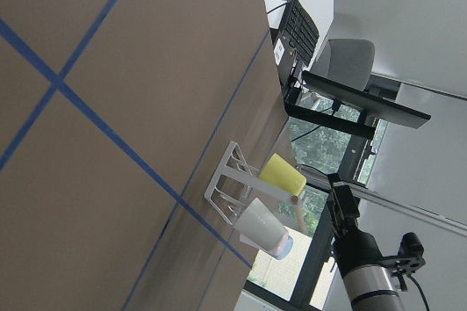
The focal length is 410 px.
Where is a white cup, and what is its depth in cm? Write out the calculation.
Pixel: (257, 223)
Endpoints: (244, 211), (279, 240)
Apparent span = sqrt((279 - 244)**2 + (240 - 211)**2) = 45 px
Physical span ~ 8.4 cm
Depth = focal length * physical span / apparent span = 410 * 8.4 / 45 = 76.5 cm
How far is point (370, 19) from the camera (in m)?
2.524
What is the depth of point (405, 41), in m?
2.548
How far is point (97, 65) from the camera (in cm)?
44.4
